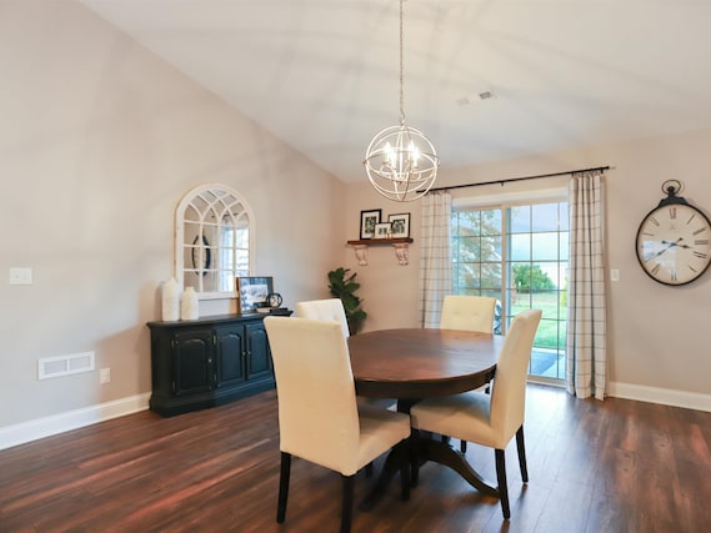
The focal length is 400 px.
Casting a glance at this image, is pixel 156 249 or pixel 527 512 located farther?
pixel 156 249

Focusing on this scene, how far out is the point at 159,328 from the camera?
11.4 feet

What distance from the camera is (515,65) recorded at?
9.83 ft

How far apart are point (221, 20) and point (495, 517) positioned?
3767mm

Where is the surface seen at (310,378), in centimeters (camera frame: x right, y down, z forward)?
(-20, 49, 178)

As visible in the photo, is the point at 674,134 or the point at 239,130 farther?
the point at 239,130

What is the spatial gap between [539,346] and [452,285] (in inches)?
45.0

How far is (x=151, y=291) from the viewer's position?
12.0 feet

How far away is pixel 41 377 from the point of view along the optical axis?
3.02 m

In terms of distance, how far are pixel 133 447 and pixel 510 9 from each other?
3.82m

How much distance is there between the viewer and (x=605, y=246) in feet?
12.4

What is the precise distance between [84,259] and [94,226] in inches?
10.6

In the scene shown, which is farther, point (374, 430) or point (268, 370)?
point (268, 370)

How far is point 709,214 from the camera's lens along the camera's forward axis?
3.33 meters

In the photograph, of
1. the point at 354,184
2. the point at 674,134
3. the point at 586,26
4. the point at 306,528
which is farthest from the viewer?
the point at 354,184

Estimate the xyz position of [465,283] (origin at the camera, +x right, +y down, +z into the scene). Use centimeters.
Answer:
(132, 21, 478)

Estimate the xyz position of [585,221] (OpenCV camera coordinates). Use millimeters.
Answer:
(2215, -433, 3794)

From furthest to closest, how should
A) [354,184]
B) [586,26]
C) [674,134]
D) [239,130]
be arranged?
[354,184]
[239,130]
[674,134]
[586,26]

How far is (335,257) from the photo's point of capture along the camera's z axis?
5658mm

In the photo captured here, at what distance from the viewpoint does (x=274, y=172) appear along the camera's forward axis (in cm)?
471

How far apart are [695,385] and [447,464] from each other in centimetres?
273

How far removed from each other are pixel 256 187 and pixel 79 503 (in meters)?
3.18

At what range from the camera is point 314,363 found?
5.73ft
